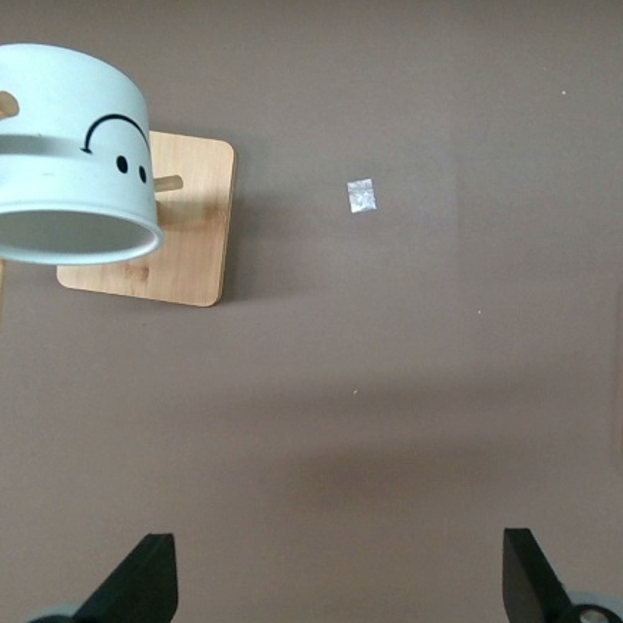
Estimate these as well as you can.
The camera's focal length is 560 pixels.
**Would a robot be mistaken if it reported that the small white scrap at (363, 198) appears left of the cup at (60, 156) in the camera image?
[1] no
[2] yes**
2

**Suppose I rotate this shot 90° counterclockwise to make it portrait. Will the small white scrap at (363, 198) sit lower or higher in the frame than the cup at (60, 156)?
[1] lower
[2] higher**
2

